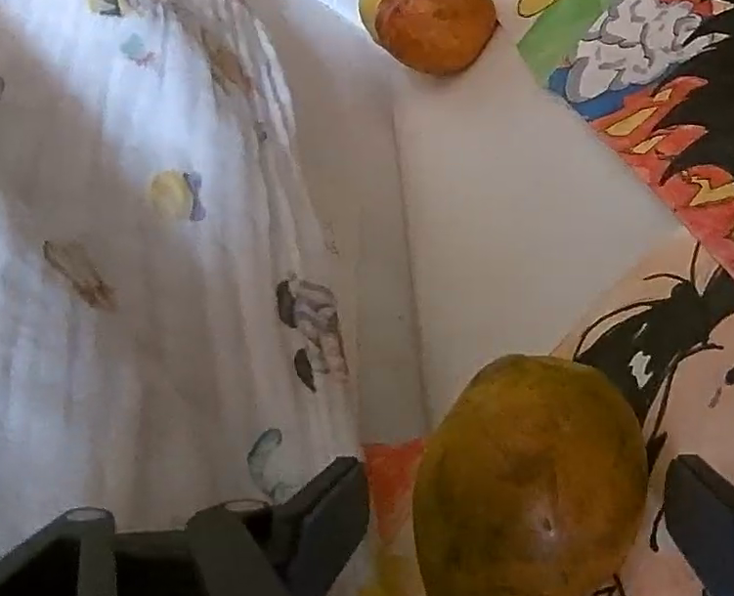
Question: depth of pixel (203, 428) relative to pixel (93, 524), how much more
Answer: 52 millimeters

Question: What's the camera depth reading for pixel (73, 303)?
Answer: 141 millimeters

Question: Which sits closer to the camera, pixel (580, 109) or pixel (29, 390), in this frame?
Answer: pixel (29, 390)

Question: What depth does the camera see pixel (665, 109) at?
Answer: 224 millimeters

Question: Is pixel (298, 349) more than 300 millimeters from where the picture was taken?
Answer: nope

